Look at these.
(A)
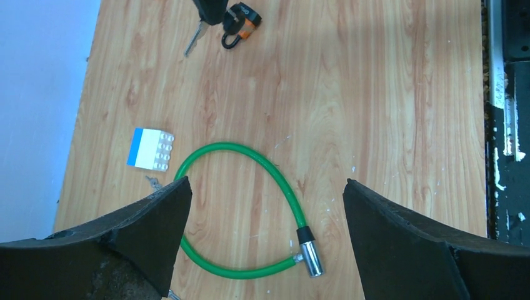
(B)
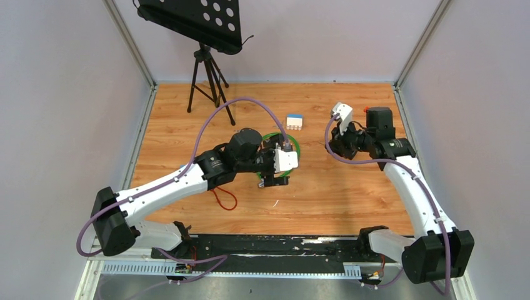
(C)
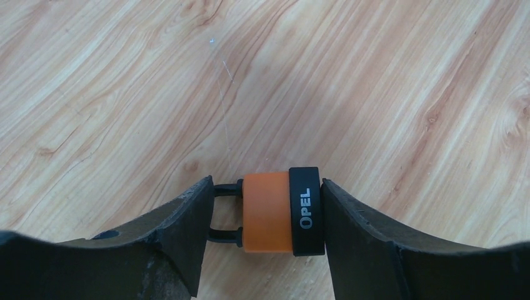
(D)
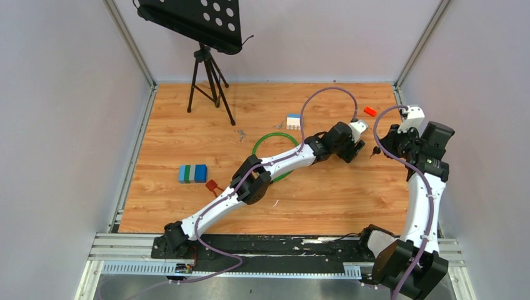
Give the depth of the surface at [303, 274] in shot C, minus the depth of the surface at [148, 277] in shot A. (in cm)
6cm

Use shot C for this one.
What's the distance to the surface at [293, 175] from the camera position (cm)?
about 14cm

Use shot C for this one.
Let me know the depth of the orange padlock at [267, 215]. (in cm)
about 14cm

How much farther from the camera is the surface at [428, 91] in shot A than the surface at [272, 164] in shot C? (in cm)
16cm

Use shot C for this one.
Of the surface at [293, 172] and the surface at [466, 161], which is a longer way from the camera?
the surface at [466, 161]

